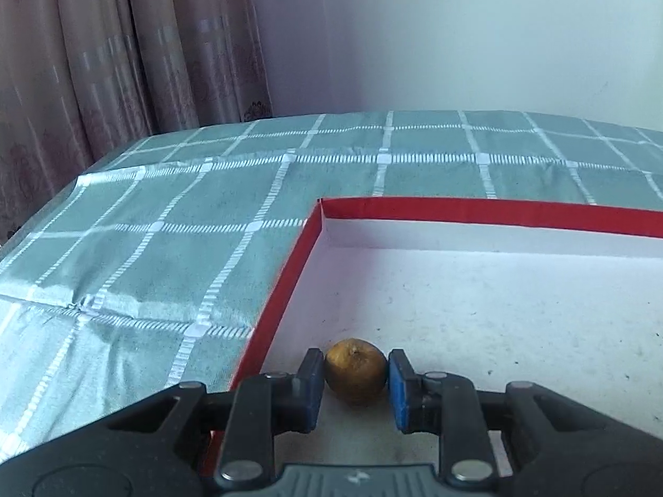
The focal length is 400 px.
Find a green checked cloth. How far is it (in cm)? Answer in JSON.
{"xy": [169, 224], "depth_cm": 29.8}
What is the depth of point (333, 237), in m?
0.245
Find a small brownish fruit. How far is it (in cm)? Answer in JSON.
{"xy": [356, 370], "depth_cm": 14.2}
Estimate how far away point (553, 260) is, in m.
0.224
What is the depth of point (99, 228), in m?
0.307
